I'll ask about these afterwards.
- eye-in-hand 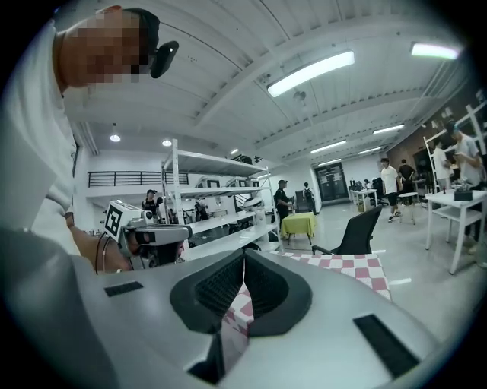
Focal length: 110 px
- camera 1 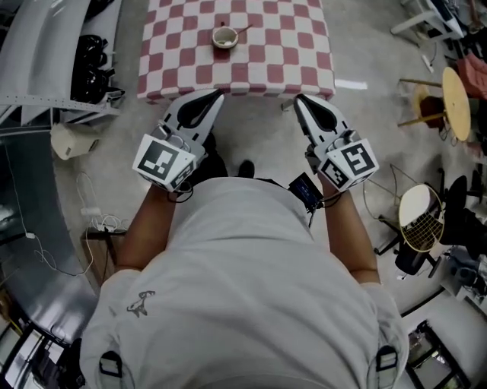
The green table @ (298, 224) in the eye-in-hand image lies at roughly 2.36 m from the camera.
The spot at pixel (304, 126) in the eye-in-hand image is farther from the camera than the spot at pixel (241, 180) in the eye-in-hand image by 0.32 m.
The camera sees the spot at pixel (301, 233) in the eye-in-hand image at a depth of 2.30 m.
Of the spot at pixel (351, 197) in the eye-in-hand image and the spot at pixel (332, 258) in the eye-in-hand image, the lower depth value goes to the spot at pixel (332, 258) in the eye-in-hand image.
